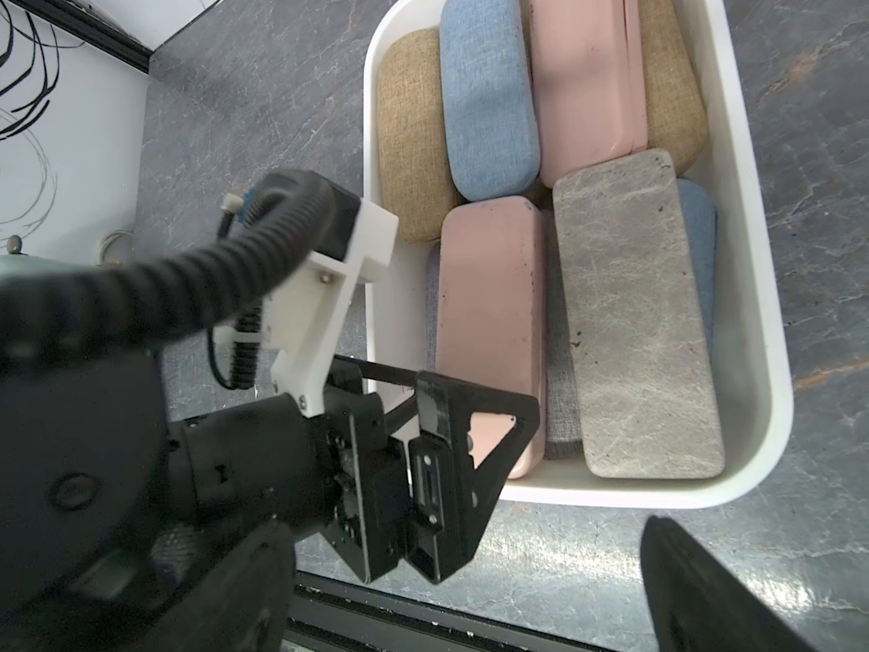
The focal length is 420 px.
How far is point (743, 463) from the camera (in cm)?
19.6
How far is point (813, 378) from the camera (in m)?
0.24
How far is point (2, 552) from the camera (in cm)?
6.8
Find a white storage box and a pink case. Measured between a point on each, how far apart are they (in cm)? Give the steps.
White storage box: at (568, 489), depth ≈ 23.1 cm
Pink case: at (585, 26), depth ≈ 25.6 cm
Difference in the image plane ≈ 25.4 cm
Depth difference = 25.6 − 23.1 = 2.5 cm
Total distance = √(difference in the image plane² + depth difference²) = √(25.4² + 2.5²) = 25.5 cm
